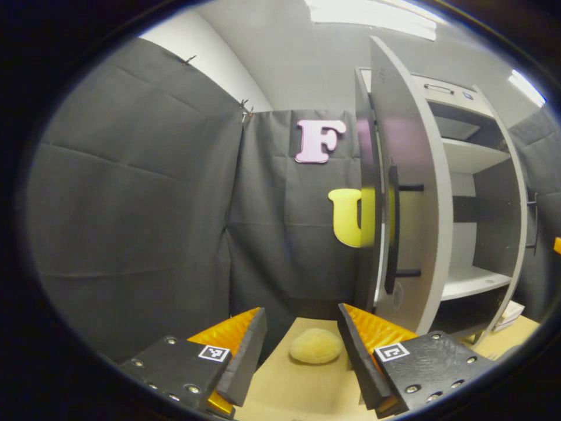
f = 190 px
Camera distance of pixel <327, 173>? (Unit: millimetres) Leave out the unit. 951
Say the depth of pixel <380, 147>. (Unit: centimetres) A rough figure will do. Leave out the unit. 37
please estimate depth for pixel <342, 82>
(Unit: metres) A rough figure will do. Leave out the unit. 1.95
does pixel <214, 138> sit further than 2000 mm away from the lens Nope.
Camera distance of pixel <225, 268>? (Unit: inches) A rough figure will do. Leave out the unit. 35
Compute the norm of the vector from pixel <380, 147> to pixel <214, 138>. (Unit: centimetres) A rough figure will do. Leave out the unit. 83
